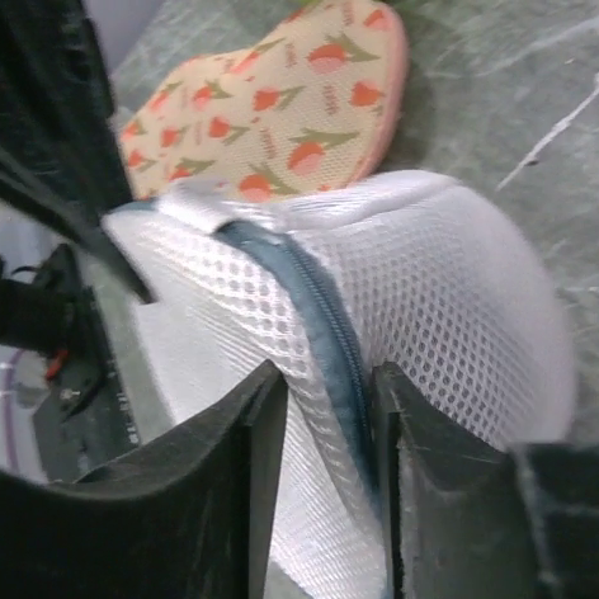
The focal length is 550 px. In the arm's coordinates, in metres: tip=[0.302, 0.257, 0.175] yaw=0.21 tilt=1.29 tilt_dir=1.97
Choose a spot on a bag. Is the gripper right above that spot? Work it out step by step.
Bag: pixel (335, 282)
Going straight down, the gripper lands at: (330, 371)
Error right in the picture ≈ 0.010 m
Error up in the picture ≈ 0.019 m
Picture right, in the arm's axes = (cos(yaw), sin(yaw)) = (cos(0.21), sin(0.21)) = (0.978, 0.208)
Picture up, in the arm's axes = (-sin(yaw), cos(yaw)) = (-0.208, 0.978)
Move = error right * picture right + error up * picture up = 0.010 * (0.978, 0.208) + 0.019 * (-0.208, 0.978) = (0.006, 0.021) m
New position = tip + move = (0.302, 0.257) + (0.006, 0.021) = (0.308, 0.278) m
Length of the move = sqrt(0.006^2 + 0.021^2) = 0.022 m
Lined up (within 0.02 m)? 0.022 >= 0.02, so no
